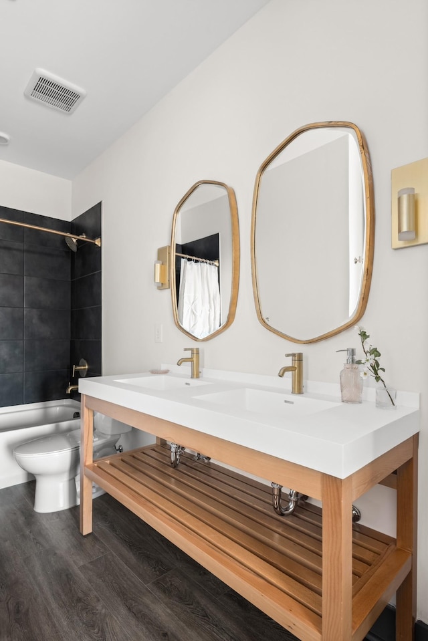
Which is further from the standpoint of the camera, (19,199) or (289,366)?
(19,199)

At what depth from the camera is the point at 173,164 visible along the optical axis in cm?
214

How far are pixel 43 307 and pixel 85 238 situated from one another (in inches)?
29.6

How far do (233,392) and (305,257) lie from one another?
23.6 inches

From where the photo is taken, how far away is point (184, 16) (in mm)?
1674

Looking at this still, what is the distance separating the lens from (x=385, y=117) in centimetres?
120

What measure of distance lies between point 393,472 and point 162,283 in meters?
1.50

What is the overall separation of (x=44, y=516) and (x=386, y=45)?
2.67m

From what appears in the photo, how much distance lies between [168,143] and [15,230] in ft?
5.47

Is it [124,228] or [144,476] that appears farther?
[124,228]

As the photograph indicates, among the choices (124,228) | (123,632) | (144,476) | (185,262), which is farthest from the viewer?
(124,228)

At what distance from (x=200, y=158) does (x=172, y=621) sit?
79.9 inches

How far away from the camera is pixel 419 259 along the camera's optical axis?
112cm

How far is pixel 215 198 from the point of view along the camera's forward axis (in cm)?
183

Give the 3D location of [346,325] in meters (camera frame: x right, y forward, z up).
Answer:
(0.46, 1.29, -0.02)

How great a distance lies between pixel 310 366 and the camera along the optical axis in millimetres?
1410

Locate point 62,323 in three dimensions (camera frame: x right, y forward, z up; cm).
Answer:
(-137, 334, -2)

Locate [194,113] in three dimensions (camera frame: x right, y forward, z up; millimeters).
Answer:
(-104, 2002, 1124)

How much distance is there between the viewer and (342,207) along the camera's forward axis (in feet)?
4.30

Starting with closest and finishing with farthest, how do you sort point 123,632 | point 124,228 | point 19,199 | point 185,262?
point 123,632
point 185,262
point 124,228
point 19,199

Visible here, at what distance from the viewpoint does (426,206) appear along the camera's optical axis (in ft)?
3.57

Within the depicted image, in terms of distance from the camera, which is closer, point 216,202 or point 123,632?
point 123,632

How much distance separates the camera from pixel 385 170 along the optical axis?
121cm
